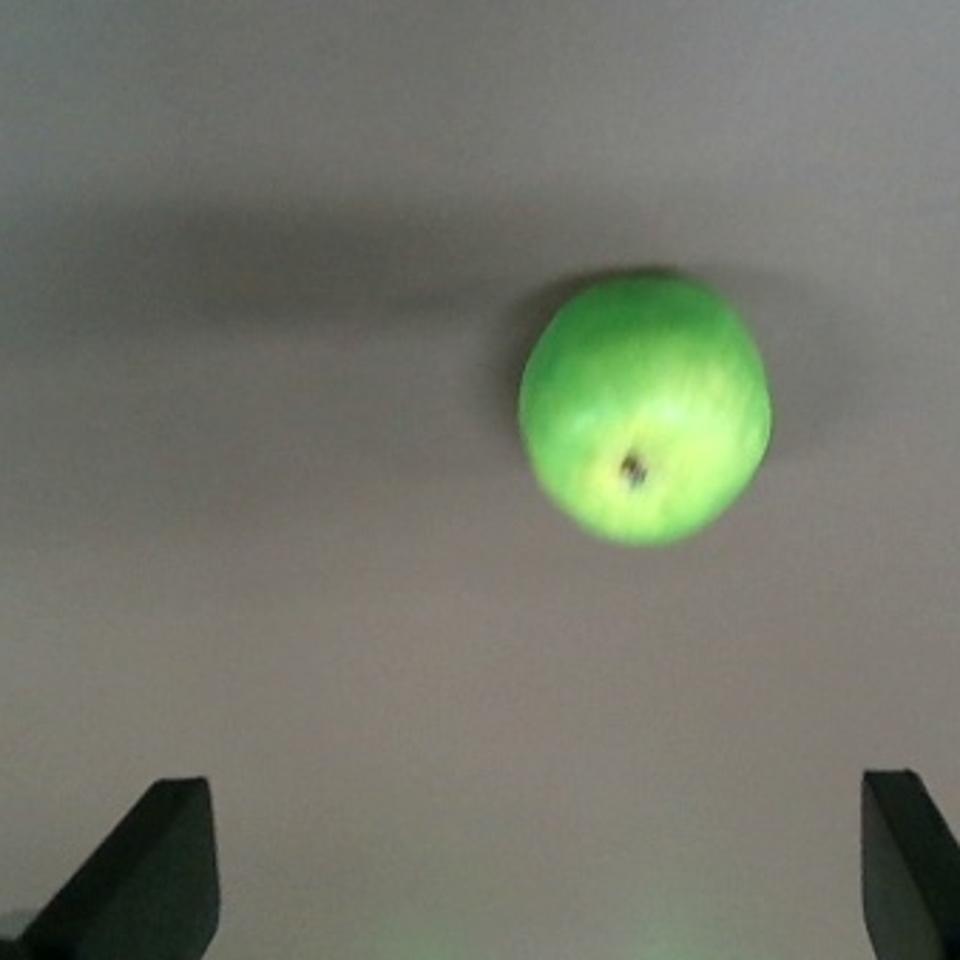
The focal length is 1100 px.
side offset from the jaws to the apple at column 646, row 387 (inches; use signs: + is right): 1
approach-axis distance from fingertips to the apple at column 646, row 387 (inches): 6
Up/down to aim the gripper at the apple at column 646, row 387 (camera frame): up
